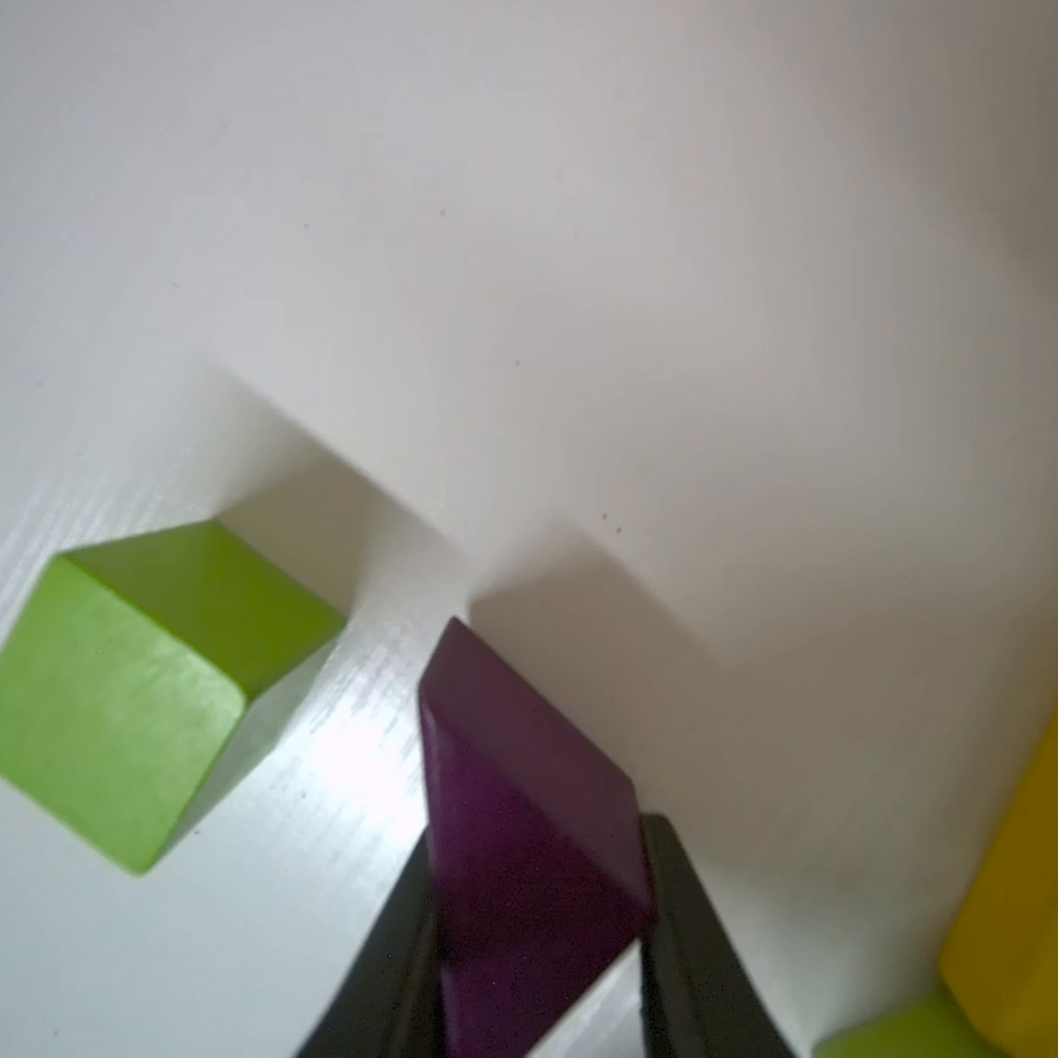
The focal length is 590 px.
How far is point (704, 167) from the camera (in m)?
0.09
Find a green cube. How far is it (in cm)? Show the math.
Pixel: (136, 696)
Edge pixels: (32, 592), (228, 740)
Size in the image = sqrt((228 - 32)^2 + (740 - 592)^2) = 246 px
Physical size ≈ 3.0 cm
Distance = focal length * physical size / size in the image = 590 * 3.0 / 246 = 7.2 cm
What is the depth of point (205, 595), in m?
0.08
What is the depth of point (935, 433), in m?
0.10
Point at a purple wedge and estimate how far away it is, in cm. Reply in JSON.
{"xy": [520, 825], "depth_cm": 7.4}
